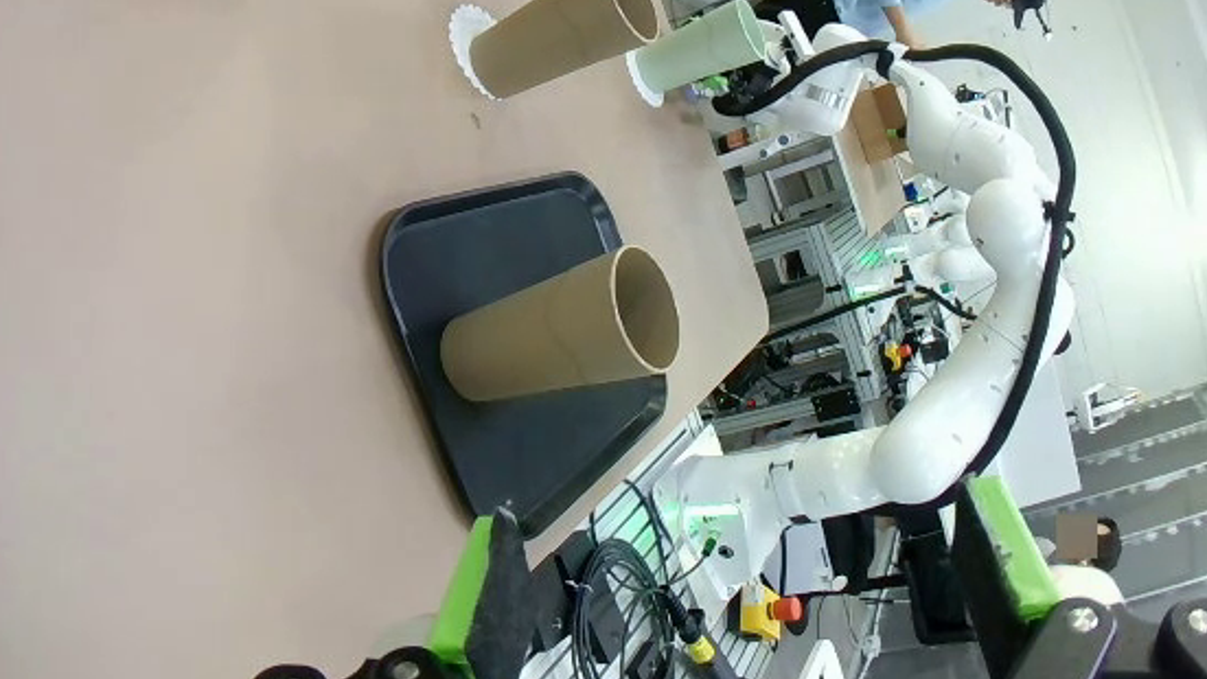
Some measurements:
Question: In this image, is the cup at pixel (601,323) narrower than 1.5 inches?
Answer: No

Question: How far does the cup at pixel (601,323) sit from the black tray at pixel (526,454)?
Answer: 7.3 inches

Question: What is the length of the cup at pixel (601,323) at its widest or tallest, whichever is longer?
Answer: 6.9 inches

